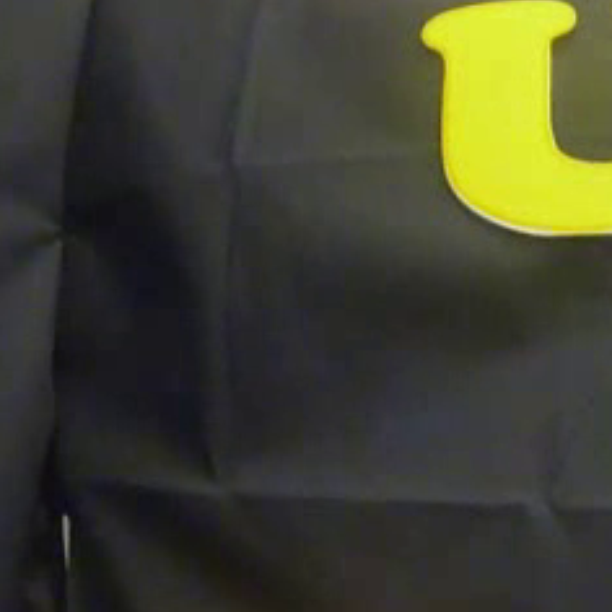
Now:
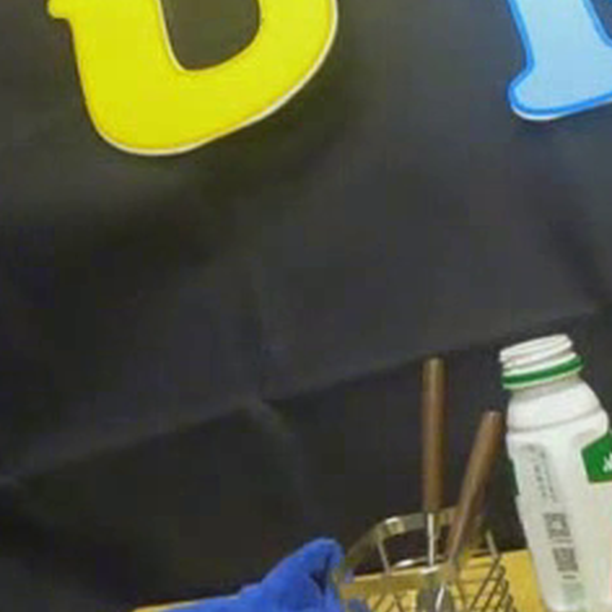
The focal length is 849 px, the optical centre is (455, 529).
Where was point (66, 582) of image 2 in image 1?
[242, 611]
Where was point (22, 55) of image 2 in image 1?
[378, 71]
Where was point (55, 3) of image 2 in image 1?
[431, 33]
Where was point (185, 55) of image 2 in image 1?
[564, 138]
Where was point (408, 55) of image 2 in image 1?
out of view
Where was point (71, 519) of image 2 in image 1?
[270, 556]
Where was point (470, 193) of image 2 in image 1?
out of view
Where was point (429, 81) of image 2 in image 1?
out of view
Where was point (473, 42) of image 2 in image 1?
out of view
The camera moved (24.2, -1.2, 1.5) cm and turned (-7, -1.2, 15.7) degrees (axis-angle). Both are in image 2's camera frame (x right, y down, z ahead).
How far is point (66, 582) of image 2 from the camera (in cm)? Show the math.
In image 1: (242, 611)
Lens distortion: too large to triangulate
Estimated depth: about 88.4 cm
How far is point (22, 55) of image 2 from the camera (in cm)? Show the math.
In image 1: (378, 71)
Lens distortion: too large to triangulate
Estimated depth: about 66.3 cm
